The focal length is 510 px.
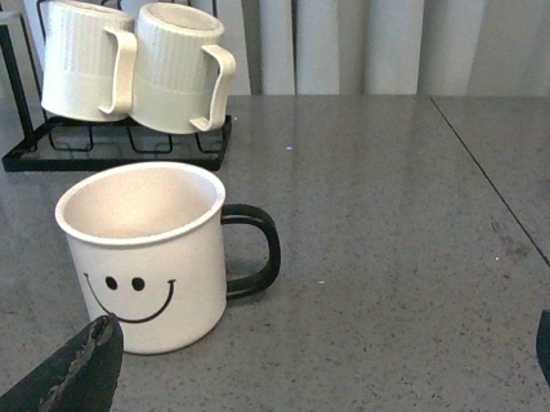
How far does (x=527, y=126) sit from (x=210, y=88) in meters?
0.397

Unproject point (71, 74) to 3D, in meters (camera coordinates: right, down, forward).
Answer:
(-0.180, -0.117, 0.452)

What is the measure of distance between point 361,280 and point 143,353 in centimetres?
15.5

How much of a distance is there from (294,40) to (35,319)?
1.747 ft

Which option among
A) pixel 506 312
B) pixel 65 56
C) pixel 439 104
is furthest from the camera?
pixel 439 104

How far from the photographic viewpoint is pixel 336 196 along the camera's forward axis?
0.469 m

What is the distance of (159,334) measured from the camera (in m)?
0.289

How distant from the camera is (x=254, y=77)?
74.4 centimetres

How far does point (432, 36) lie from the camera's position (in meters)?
0.707

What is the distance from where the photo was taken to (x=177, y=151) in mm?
552

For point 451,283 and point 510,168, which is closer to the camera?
point 451,283

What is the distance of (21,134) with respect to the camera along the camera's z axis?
0.614m

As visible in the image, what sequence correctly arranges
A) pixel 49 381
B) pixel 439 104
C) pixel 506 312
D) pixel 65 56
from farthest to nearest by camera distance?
pixel 439 104
pixel 65 56
pixel 506 312
pixel 49 381

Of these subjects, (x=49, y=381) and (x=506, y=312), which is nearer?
(x=49, y=381)

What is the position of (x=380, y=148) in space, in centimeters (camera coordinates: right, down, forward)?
(11.6, -6.3, 56.4)

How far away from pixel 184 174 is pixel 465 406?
20.8 cm

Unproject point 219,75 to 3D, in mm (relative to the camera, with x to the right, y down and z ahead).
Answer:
(-47, -110, 434)

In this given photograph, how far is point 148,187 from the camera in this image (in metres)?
0.328

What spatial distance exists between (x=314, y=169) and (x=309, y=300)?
20.7cm

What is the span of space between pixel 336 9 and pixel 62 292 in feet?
1.714

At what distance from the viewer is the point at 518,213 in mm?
442

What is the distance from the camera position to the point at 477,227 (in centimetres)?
42.3

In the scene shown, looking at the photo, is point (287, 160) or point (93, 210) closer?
point (93, 210)
